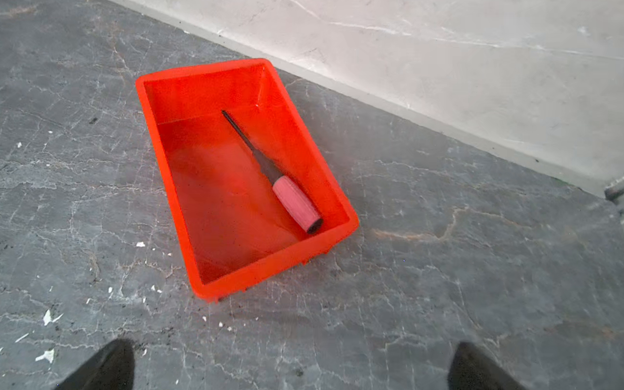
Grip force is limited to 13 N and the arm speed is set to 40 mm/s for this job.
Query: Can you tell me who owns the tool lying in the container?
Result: No, nothing in the photo shows who owns it.
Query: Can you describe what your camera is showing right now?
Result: I'm looking down at a cracked, dark grey floor next to a pale wall. An open rectangular container sits on the floor with a single handled tool lying inside it. Dark, blurry shapes show at the bottom edge of my view, and there are a few pale flecks scattered on the floor.
Query: Could you check if the screwdriver near (295, 202) is closer to the camera than 0.6 m? True or false?
Result: true
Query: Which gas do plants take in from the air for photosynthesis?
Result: Carbon dioxide
Query: Are the camera and the spot at (136, 295) less than 0.2 m apart? True or false?
Result: false
Query: Is it the case that the spot at (383, 81) lies farther from the camera than the spot at (65, 199)? True or false?
Result: true
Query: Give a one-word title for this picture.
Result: Toolbox
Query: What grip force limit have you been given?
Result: 13 N
Query: Depth to the spot at (93, 85), please. Report lengths in m. Leave out the unit.
Result: 0.332
